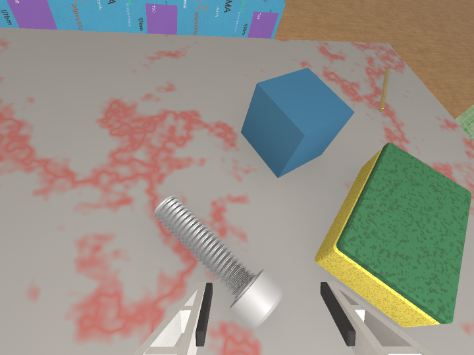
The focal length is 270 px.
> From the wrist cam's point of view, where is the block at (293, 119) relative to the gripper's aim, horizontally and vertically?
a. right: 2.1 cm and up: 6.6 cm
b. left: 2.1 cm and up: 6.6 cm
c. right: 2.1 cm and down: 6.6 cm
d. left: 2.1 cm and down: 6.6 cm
a
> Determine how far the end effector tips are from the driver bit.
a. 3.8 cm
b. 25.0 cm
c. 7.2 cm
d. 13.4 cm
b
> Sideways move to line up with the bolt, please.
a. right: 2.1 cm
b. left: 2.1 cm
b
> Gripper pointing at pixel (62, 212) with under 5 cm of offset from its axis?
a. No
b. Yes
a
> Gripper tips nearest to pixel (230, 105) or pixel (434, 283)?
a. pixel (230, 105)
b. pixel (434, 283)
b
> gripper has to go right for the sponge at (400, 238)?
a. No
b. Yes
b
